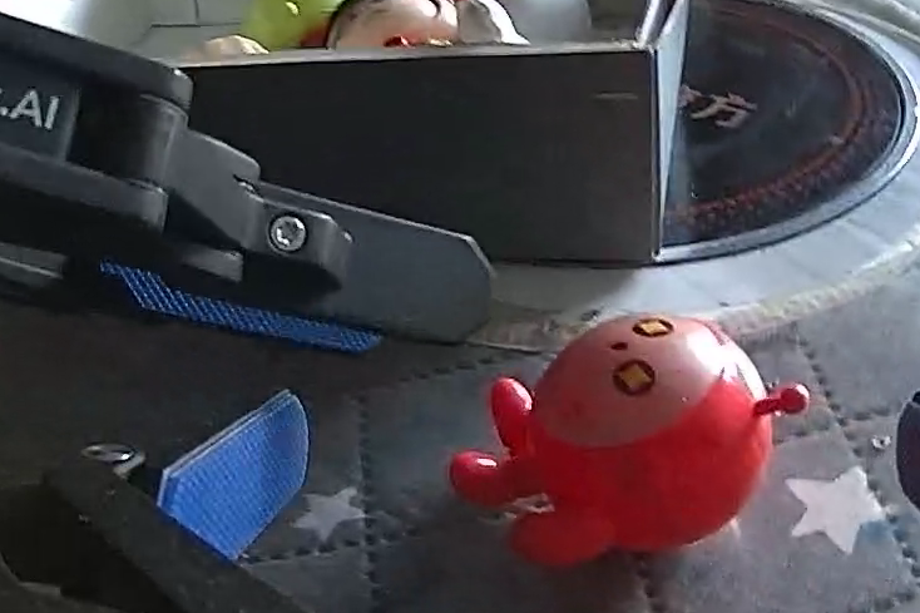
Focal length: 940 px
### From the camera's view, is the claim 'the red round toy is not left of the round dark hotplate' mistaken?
Yes.

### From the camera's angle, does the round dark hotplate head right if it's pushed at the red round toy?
No.

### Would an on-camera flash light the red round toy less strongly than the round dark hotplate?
No.

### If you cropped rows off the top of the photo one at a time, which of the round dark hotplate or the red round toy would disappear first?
The round dark hotplate.

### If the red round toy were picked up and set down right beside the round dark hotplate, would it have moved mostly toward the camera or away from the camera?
Away from the camera.

